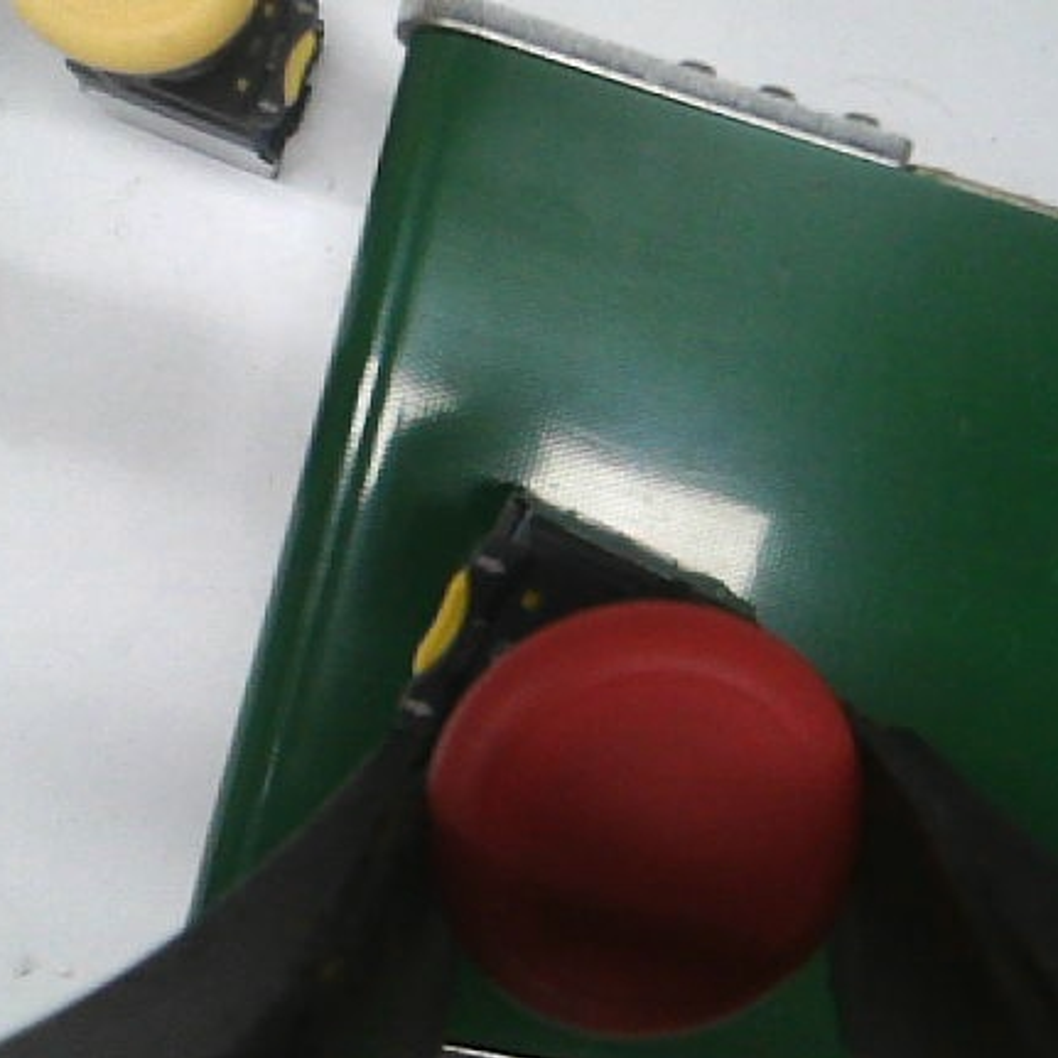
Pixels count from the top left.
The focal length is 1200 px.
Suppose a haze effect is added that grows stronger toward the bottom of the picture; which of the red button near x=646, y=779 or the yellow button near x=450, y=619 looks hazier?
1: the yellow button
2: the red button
2
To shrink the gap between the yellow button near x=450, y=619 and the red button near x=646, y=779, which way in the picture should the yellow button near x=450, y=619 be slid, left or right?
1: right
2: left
1
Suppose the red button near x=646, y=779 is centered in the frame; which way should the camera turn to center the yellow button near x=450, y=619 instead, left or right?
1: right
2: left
2
